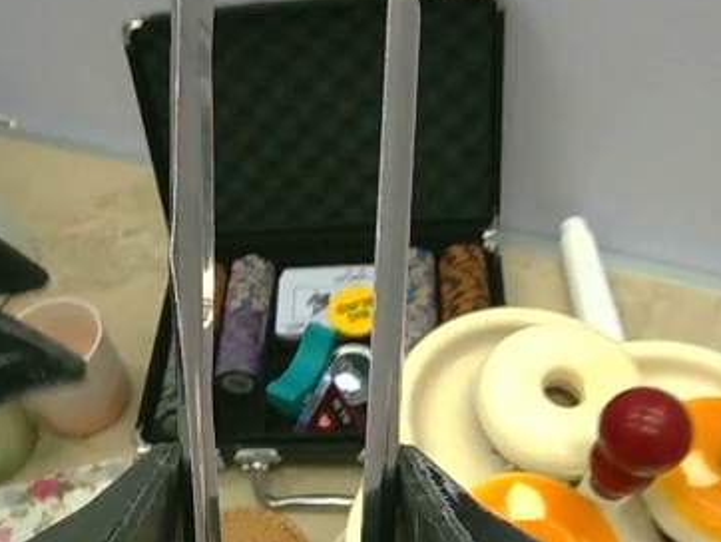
<question>Guess how far the spot at pixel column 273, row 423 is from the lens. A rough figure will do. Reply in plain English.</question>
<answer>Estimated at 62 cm.</answer>
<question>Tell me the distance between the spot at pixel column 502, row 349 and the spot at pixel column 247, row 16. A rough figure will do. Reply in plain English.</question>
<answer>I get 41 cm.</answer>
<question>Need to know how much deeper the spot at pixel column 78, row 333 is than the spot at pixel column 502, row 349. A rough figure will do. Reply in plain English.</question>
<answer>by 32 cm</answer>
<question>the spot at pixel column 598, row 483 or the spot at pixel column 78, row 403 nearer to camera
Reply in plain English.</question>
<answer>Should be the spot at pixel column 598, row 483.</answer>
<question>In this image, which is closer: the spot at pixel column 247, row 16 or the spot at pixel column 554, row 453? Reply in plain English.</question>
<answer>The nearer one is the spot at pixel column 554, row 453.</answer>
<question>What is the direct line distance between the spot at pixel column 78, row 403 and the spot at pixel column 554, row 453? A rough figure will do. Reply in plain English.</question>
<answer>~43 cm</answer>
